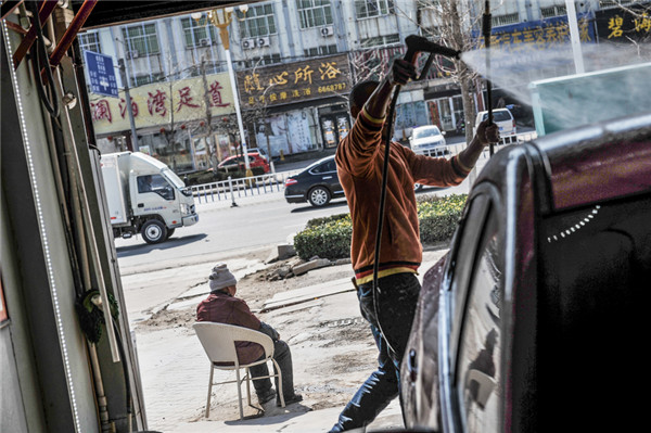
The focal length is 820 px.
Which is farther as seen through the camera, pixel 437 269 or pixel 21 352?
pixel 21 352

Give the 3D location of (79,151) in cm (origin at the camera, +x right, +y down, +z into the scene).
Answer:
(-138, -37, 459)

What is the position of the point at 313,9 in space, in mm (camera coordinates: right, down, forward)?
(-614, -10192, 40125)

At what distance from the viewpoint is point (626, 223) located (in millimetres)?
1841

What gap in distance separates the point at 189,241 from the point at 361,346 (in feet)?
39.4

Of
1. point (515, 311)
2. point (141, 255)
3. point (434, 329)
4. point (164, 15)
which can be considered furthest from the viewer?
point (141, 255)

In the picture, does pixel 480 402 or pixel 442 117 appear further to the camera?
pixel 442 117

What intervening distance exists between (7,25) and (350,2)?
3715 centimetres

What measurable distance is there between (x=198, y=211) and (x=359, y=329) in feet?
56.8

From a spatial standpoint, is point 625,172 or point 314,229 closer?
point 625,172

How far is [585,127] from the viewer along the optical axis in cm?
184

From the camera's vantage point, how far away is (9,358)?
11.4ft

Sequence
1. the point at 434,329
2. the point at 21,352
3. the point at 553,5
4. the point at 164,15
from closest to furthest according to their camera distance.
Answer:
the point at 434,329 → the point at 21,352 → the point at 164,15 → the point at 553,5

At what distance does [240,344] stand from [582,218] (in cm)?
499

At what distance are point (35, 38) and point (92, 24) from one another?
1.30 meters

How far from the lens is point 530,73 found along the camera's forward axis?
2233 cm

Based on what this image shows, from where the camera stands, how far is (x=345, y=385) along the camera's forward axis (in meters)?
7.13

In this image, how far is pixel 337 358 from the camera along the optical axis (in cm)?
809

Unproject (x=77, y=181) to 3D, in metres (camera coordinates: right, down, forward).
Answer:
(-1.28, -0.18, 4.21)

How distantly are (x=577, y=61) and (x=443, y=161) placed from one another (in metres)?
13.2

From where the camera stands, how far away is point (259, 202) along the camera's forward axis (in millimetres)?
25312

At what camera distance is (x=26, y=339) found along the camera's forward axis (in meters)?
3.74

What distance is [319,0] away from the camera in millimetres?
39969
